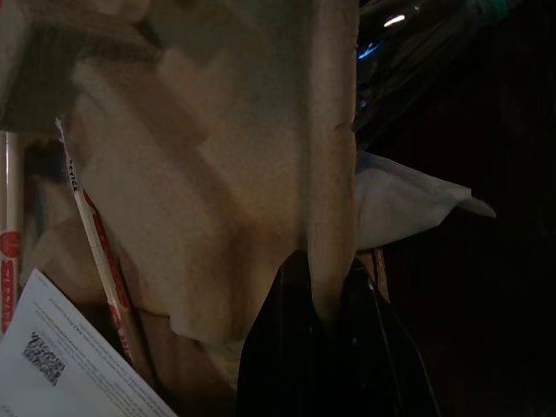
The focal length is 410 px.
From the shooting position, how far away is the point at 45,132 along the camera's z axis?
140 mm

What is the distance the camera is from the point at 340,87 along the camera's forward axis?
8.1cm

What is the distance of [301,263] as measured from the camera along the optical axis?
9.0 centimetres

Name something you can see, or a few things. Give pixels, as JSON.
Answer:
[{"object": "crumpled white tissue", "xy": [402, 200]}]

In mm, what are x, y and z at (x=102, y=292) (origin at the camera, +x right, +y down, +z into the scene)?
(-56, 27, 131)

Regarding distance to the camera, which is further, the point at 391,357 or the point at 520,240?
the point at 520,240

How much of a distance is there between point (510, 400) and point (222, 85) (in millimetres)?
138

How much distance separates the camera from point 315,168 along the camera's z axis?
0.083 m

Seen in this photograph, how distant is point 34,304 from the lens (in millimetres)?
142

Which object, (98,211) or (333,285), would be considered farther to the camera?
(98,211)

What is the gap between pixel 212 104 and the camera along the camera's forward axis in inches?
4.90

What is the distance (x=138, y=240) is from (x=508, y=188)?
0.406ft

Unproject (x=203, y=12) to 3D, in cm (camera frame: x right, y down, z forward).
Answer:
(-2.3, -6.0, 12.4)

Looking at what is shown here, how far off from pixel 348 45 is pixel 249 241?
0.055 metres

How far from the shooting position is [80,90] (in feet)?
0.430

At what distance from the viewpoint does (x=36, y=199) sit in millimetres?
158

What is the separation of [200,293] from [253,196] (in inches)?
1.16
